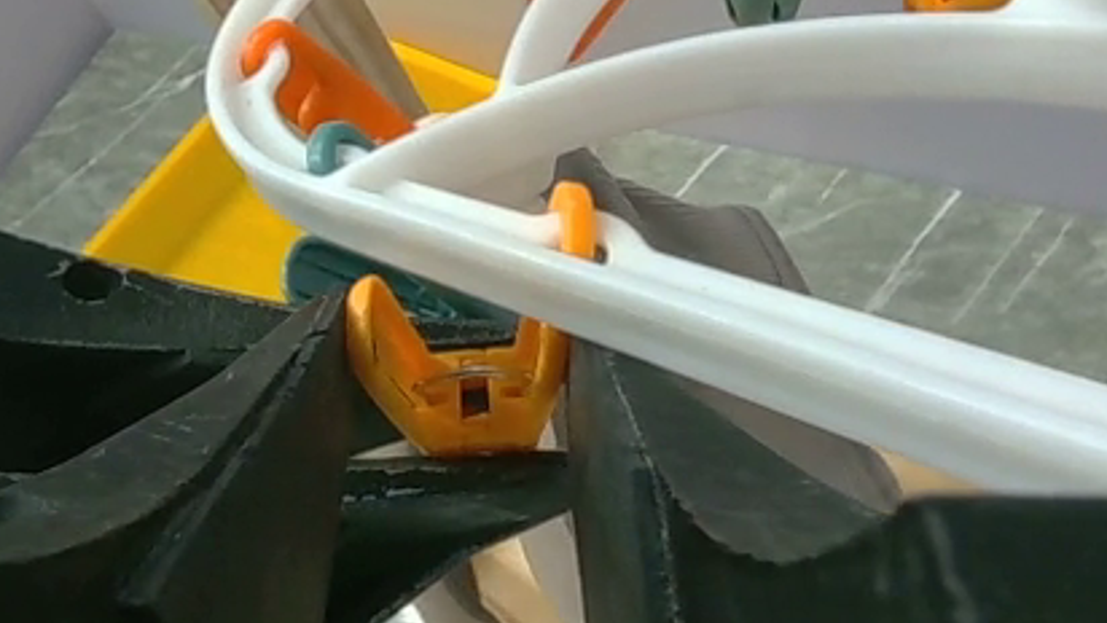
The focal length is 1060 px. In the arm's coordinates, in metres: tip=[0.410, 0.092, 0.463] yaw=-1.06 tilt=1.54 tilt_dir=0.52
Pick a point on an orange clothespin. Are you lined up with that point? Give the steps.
Orange clothespin: at (468, 401)
Spot straight below the gripper: (455, 314)
Offset right in the image ≈ -0.005 m
Offset up in the image ≈ -0.003 m
Image right, in the arm's axes = (cos(yaw), sin(yaw)) = (cos(-1.06), sin(-1.06)) = (0.489, -0.872)
Image up, in the arm's axes = (-sin(yaw), cos(yaw)) = (0.872, 0.489)
Move = offset right × image right + offset up × image up = -0.005 × (0.489, -0.872) + (-0.003) × (0.872, 0.489) = (-0.005, 0.003) m
Target = tip + move = (0.410, 0.092) + (-0.005, 0.003) = (0.405, 0.095) m
Distance to move = √((-0.005)² + 0.003²) = 0.006 m
Lined up (within 0.02 m)? 0.006 < 0.02, so yes
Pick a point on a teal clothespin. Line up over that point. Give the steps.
Teal clothespin: at (321, 267)
Spot straight below the gripper: (455, 314)
Offset right in the image ≈ -0.024 m
Offset up in the image ≈ 0.013 m
Image right, in the arm's axes = (cos(yaw), sin(yaw)) = (cos(-1.06), sin(-1.06)) = (0.489, -0.872)
Image up, in the arm's axes = (-sin(yaw), cos(yaw)) = (0.872, 0.489)
Move = offset right × image right + offset up × image up = -0.024 × (0.489, -0.872) + 0.013 × (0.872, 0.489) = (0.000, 0.027) m
Target = tip + move = (0.410, 0.092) + (0.000, 0.027) = (0.410, 0.119) m
Distance to move = √(0.000² + 0.027²) = 0.027 m
Lined up before the move (within 0.02 m)? 0.027 ≥ 0.02, so no
